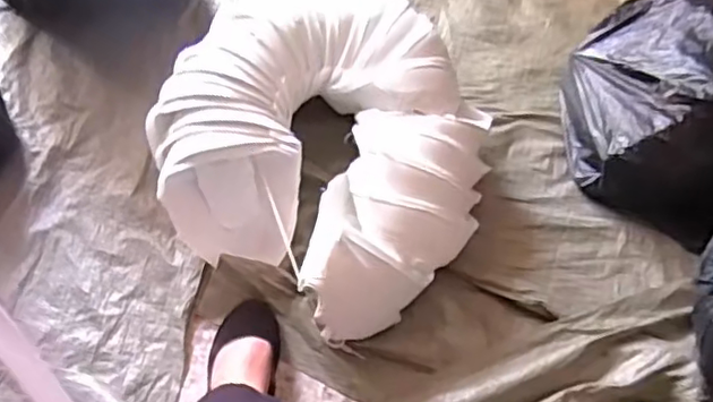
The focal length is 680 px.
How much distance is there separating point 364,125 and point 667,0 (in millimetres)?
483

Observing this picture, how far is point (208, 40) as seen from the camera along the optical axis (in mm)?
1027

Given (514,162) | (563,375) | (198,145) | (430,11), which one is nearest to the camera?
(563,375)

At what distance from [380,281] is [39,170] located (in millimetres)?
593

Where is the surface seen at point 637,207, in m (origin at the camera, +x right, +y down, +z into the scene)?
(0.406, 0.012, 1.033)

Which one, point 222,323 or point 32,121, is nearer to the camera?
point 222,323

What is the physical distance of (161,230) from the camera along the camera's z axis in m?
1.015

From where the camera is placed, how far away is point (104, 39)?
1.200 m

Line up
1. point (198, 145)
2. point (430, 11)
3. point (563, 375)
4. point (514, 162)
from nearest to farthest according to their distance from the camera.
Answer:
point (563, 375) → point (198, 145) → point (514, 162) → point (430, 11)

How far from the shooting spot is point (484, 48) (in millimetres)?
1250

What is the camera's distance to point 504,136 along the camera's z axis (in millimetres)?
1130

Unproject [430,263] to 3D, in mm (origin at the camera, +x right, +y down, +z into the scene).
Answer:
(96, 83, 909)

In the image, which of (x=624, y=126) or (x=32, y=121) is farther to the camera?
(x=32, y=121)

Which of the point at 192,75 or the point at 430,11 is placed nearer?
the point at 192,75

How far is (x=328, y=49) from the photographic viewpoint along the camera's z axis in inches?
40.57

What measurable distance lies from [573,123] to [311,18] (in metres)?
0.429

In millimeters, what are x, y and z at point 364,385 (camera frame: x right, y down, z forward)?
(11, 242, 883)

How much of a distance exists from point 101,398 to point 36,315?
18.0cm

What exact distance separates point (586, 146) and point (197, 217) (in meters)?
0.586

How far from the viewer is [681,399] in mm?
853

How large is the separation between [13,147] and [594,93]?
91.7 cm

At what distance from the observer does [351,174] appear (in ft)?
3.090

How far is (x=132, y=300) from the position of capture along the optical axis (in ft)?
3.109
